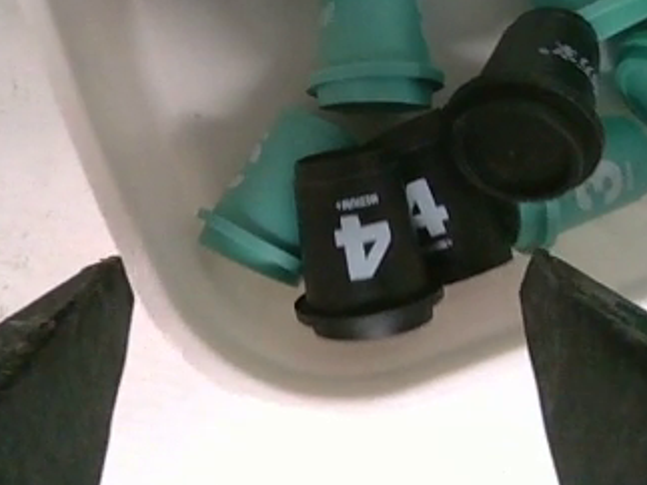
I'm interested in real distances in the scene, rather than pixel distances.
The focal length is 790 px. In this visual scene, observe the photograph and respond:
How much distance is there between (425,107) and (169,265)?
0.079 m

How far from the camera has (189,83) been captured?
22.1cm

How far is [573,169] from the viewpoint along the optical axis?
0.593 feet

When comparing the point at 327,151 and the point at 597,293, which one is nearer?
the point at 597,293

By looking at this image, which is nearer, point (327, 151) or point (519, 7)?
point (327, 151)

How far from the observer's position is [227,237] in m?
0.200

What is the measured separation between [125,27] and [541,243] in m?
0.126

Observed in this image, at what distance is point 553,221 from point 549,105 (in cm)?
4.4

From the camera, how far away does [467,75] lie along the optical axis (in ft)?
0.753

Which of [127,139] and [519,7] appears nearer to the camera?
[127,139]

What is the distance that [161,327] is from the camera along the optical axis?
173mm

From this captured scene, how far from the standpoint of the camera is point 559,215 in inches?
8.15

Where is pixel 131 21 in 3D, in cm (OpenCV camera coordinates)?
(-5.3, -6.1, 21.1)

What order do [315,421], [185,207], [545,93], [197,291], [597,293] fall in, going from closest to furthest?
[597,293], [545,93], [197,291], [185,207], [315,421]

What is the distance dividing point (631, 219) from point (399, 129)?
7.5 cm

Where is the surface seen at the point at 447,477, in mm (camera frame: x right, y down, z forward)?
(38, 72, 255)

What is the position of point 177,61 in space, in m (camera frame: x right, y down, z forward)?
(-0.042, -0.052, 0.219)

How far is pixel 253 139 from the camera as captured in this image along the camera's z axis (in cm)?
22.7

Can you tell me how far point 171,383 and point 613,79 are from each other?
6.25 inches

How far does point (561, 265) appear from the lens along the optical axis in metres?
0.136

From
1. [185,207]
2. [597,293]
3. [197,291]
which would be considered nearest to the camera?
[597,293]

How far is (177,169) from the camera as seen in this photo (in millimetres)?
219

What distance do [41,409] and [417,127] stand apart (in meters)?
0.126
